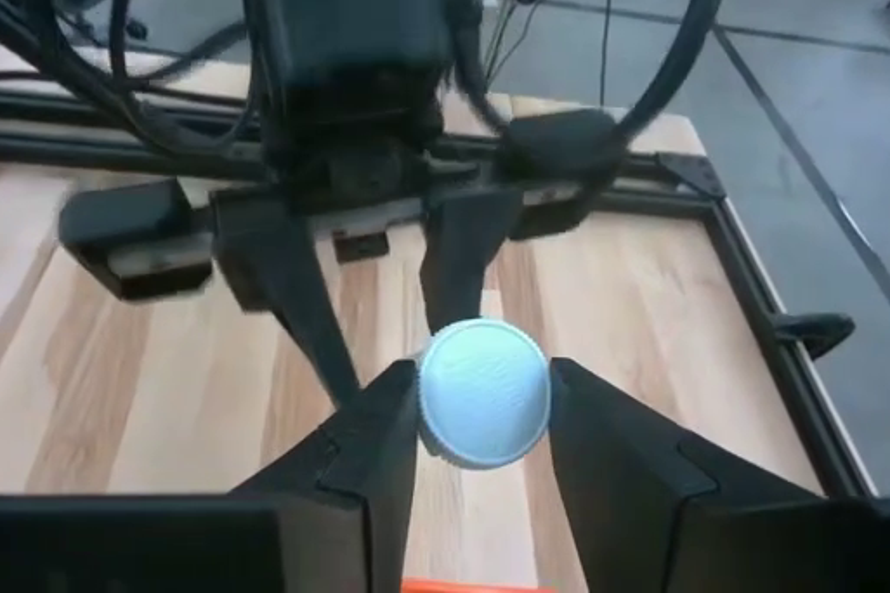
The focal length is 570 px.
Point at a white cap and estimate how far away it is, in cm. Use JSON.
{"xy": [483, 361], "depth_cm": 10.6}
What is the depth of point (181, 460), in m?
0.35
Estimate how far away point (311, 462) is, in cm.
6.6
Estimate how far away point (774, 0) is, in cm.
321.2
